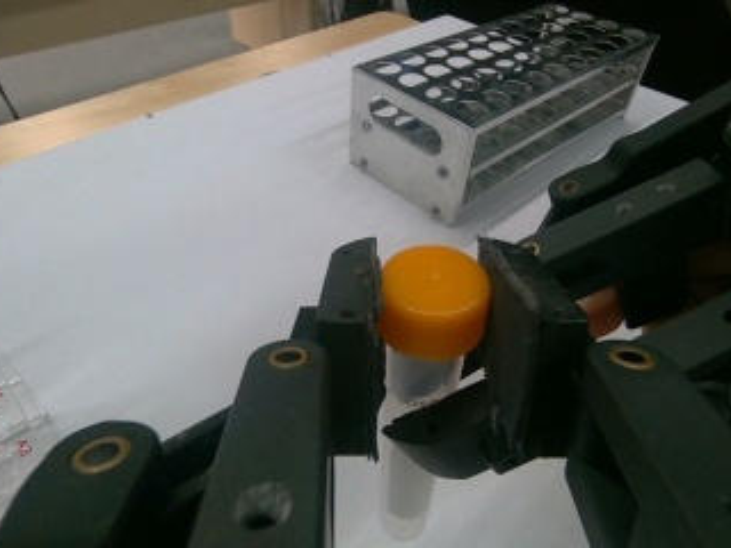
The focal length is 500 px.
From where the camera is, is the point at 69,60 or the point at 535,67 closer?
the point at 535,67

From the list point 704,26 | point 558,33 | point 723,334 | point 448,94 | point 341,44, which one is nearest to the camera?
point 723,334

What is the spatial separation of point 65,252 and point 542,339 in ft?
0.994

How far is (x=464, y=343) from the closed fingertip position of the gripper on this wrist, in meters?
0.019

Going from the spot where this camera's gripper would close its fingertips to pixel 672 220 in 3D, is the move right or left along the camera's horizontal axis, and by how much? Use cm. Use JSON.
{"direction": "right", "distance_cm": 5.8}

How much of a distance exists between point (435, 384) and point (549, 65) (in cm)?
30.6

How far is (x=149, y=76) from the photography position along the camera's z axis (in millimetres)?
1965

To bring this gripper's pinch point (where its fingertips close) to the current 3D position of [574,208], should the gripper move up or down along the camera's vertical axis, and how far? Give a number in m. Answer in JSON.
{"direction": "up", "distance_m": 0.018}

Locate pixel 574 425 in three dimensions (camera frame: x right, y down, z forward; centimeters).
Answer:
(3.3, 2.4, 7.7)

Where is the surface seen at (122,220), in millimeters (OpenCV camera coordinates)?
(-156, -34, 321)

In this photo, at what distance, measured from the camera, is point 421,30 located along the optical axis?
569mm

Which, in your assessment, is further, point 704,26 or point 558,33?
point 704,26

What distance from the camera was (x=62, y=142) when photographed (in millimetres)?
416

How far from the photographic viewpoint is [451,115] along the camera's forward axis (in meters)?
0.284

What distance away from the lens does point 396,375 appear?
10.5 cm

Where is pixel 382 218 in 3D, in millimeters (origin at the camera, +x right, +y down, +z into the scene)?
(12, -37, 333)

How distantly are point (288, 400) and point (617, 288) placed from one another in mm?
109

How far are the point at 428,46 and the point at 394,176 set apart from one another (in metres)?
0.097

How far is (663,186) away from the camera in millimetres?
112

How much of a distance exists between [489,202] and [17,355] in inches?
11.55

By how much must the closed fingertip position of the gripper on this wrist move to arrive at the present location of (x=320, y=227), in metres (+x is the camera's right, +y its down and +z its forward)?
(-0.041, -0.032, 0.211)

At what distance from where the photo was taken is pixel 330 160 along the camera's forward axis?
0.378 metres

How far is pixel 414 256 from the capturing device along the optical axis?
0.341ft

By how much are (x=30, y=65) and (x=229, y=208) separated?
7.290 ft

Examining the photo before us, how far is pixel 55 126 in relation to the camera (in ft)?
1.417

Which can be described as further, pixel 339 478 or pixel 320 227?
pixel 320 227

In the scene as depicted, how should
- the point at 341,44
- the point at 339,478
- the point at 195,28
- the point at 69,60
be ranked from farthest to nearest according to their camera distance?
the point at 195,28 → the point at 69,60 → the point at 341,44 → the point at 339,478
